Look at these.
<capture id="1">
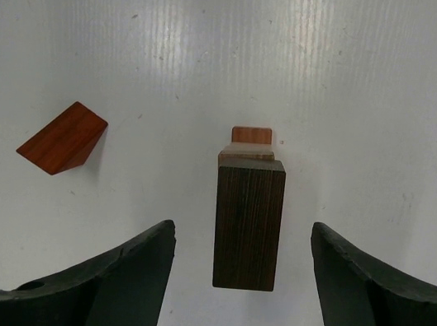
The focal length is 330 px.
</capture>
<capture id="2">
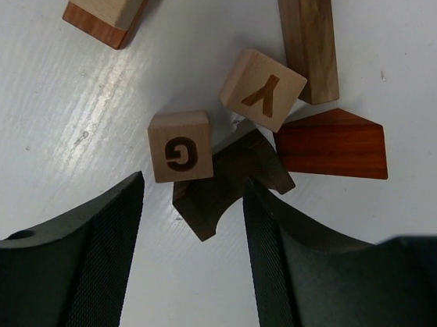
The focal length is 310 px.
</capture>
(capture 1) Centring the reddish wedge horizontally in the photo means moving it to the right.
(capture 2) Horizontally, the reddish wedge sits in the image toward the right.
